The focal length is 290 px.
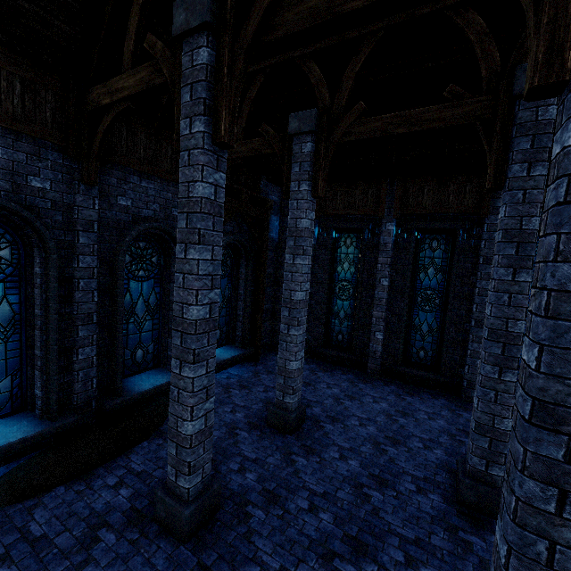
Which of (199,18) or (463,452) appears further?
(463,452)

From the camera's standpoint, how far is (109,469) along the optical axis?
5.25 m

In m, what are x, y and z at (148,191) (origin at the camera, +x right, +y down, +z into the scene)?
(-3.36, -2.31, 7.00)

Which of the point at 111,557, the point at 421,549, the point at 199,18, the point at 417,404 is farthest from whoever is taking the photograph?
the point at 417,404

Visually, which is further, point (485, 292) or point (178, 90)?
point (485, 292)

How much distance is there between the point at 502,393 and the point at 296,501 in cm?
387

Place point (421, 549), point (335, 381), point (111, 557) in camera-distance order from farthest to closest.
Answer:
point (335, 381) > point (421, 549) > point (111, 557)

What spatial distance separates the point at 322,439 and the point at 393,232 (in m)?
6.96

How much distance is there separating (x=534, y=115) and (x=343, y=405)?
751 centimetres

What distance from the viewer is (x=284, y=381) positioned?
6742 mm

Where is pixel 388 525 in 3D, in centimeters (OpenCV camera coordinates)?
(163, 380, 451)

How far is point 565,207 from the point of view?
79.4 inches

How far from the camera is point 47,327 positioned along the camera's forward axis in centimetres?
539

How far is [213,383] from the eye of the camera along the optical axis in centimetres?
427

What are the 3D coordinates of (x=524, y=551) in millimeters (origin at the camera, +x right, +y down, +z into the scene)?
(1822, 2033, 2180)

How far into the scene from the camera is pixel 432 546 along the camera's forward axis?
4.23m

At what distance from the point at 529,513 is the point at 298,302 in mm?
4793

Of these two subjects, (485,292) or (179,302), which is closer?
(179,302)

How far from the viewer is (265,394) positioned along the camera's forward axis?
8.56 m

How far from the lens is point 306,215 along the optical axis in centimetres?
635

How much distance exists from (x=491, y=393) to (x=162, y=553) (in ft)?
18.0

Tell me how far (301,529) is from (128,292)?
623 cm

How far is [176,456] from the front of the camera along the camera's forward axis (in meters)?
4.12
